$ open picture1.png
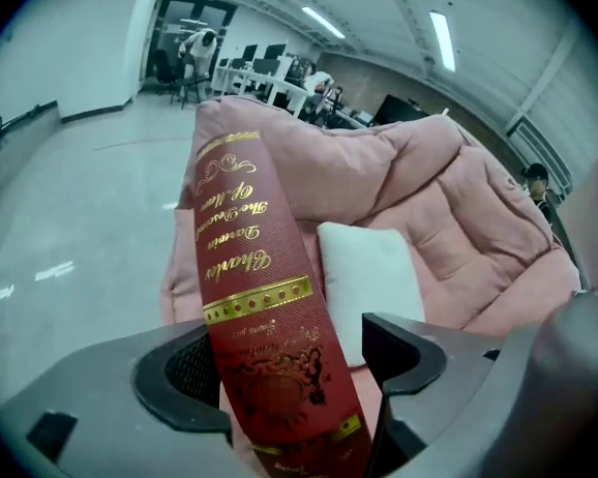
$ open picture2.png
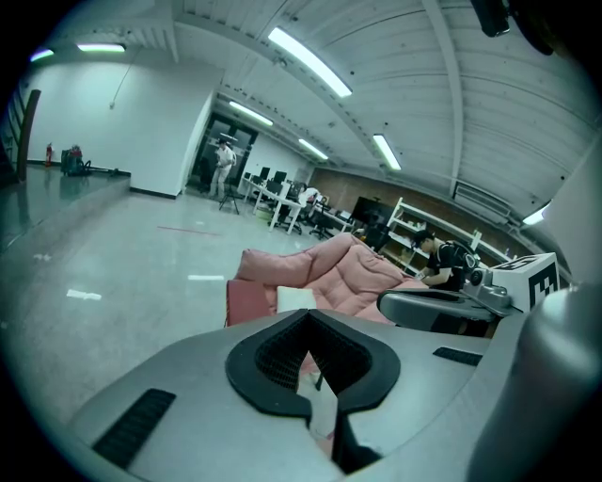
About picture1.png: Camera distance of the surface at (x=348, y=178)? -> About 26.6 cm
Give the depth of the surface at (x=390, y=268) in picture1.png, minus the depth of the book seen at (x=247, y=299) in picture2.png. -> -32.1 cm
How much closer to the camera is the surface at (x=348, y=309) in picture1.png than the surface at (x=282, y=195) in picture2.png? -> 251.3 cm
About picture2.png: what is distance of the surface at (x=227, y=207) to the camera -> About 312.6 cm
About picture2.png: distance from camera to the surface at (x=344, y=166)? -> About 479.9 cm
